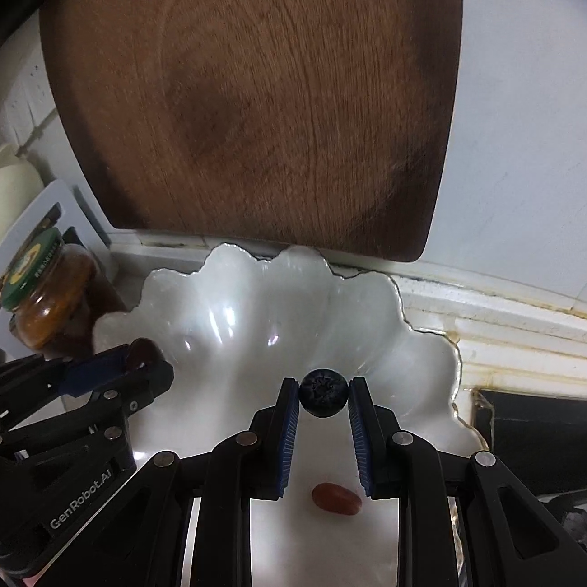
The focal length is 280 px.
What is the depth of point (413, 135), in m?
0.090
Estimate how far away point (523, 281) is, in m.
0.172
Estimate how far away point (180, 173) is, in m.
0.136
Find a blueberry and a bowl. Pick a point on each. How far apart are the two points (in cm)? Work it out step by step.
Blueberry: at (323, 390), depth ≈ 11.6 cm
Bowl: at (240, 324), depth ≈ 21.6 cm
Offset in the image plane ≈ 7.0 cm
Depth offset = 21.6 - 11.6 = 10.0 cm
Straight-line distance = sqrt(offset in the image plane^2 + depth offset^2) = sqrt(7.0^2 + 10.0^2) = 12.2 cm
